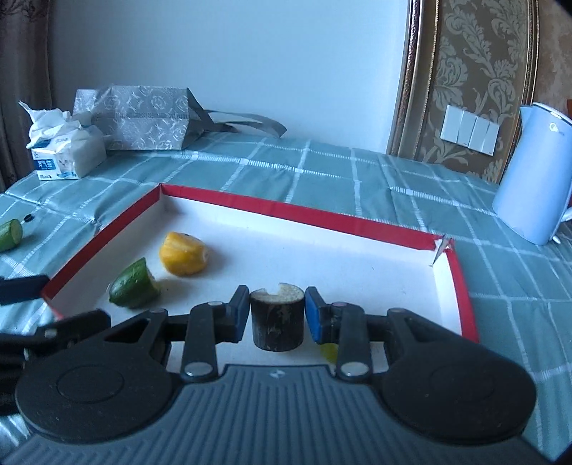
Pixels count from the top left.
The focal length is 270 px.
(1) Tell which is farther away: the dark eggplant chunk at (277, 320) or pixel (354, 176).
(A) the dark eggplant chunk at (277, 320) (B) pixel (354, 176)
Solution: B
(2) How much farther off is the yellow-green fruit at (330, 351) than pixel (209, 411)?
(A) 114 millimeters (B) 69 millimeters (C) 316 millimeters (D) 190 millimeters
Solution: A
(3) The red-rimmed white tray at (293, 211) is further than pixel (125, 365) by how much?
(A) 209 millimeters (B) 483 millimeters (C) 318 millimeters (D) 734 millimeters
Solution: A
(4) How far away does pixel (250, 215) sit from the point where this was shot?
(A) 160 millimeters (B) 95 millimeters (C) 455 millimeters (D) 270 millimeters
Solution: D
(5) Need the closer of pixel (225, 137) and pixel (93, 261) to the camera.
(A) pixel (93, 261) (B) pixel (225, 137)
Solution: A
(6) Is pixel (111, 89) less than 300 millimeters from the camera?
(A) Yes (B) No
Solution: B
